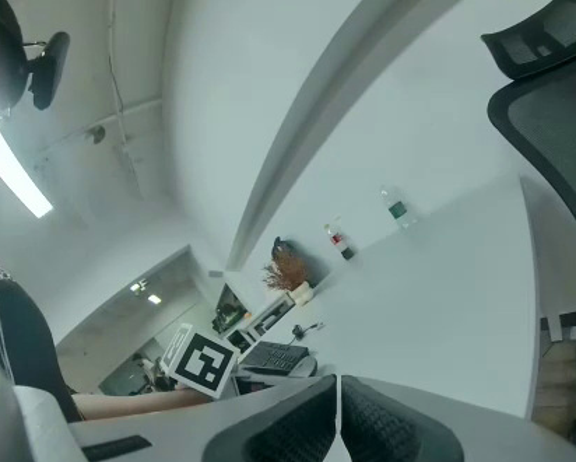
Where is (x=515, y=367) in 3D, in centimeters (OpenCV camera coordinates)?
(16.8, 9.7, 7.8)

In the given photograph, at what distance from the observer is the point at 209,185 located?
2006mm

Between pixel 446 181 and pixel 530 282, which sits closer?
pixel 530 282

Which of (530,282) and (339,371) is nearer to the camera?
(530,282)

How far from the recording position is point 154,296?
15.597 feet

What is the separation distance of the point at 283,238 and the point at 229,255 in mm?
1080

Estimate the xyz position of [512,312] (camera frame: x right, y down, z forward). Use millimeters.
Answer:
(213, 70, 120)

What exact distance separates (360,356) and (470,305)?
6.81 inches

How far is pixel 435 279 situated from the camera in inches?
11.64

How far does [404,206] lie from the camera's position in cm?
84.3

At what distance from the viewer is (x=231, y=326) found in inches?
133.56

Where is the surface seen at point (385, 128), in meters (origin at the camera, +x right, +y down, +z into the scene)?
(0.368, -0.433, 0.781)

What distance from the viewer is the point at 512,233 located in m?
0.22

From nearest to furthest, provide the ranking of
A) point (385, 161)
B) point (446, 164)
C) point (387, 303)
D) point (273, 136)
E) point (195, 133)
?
point (387, 303)
point (446, 164)
point (385, 161)
point (273, 136)
point (195, 133)

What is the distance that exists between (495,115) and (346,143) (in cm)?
69.5

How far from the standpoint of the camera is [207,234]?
9.439 ft

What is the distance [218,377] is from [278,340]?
0.49m

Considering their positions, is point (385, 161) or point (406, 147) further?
point (385, 161)

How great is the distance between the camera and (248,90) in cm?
107.1

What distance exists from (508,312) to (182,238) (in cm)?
355.7

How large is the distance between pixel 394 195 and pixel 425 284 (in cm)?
64.7

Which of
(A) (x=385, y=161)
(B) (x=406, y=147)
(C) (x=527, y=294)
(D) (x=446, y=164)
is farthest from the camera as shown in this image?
(A) (x=385, y=161)

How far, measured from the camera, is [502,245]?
22.0 centimetres
